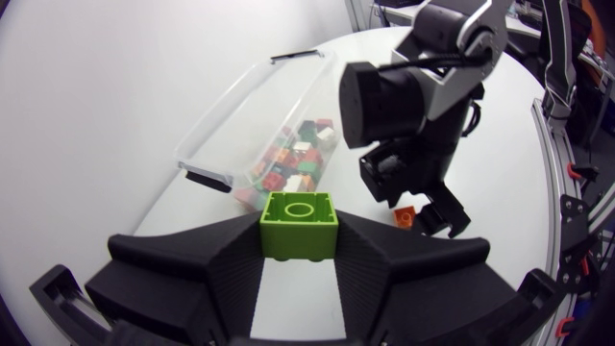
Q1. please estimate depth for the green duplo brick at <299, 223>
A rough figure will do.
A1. Around 9 cm.

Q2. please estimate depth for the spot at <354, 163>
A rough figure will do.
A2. Around 39 cm.

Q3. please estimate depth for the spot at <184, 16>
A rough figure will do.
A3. Around 49 cm.

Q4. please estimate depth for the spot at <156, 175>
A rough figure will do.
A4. Around 54 cm.

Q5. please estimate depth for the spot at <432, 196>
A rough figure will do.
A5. Around 19 cm.

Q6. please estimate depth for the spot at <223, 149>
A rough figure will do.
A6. Around 38 cm.

